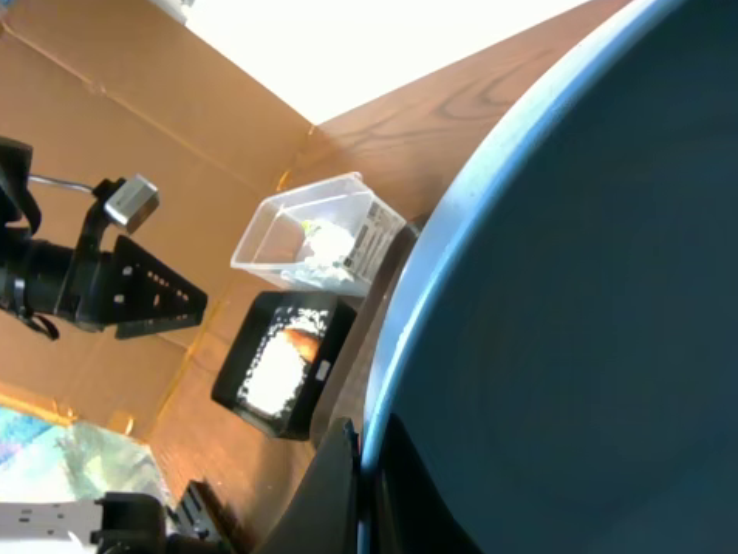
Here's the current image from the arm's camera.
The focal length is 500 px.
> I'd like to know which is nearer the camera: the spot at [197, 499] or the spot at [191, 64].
the spot at [197, 499]
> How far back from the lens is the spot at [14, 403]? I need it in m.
0.920m
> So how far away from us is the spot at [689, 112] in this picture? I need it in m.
0.109m
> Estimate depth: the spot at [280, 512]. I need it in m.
0.557m
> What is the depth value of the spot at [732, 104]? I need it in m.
0.111m
